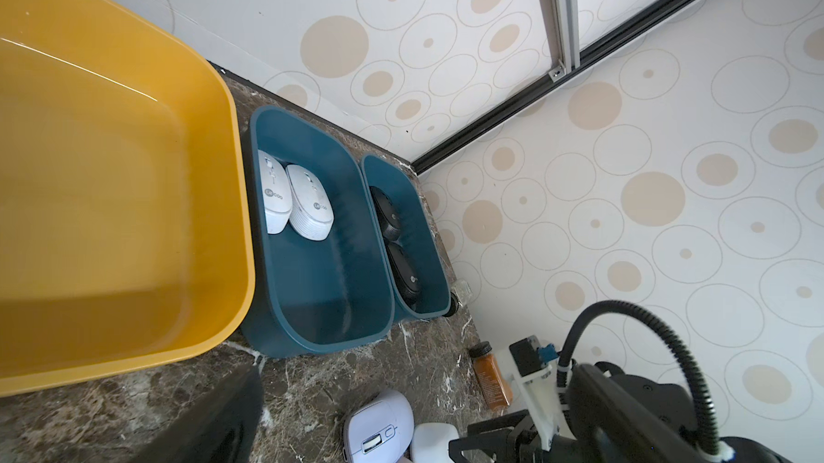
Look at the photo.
The distance separating the yellow box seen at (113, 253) from the fingertips is 242 mm.
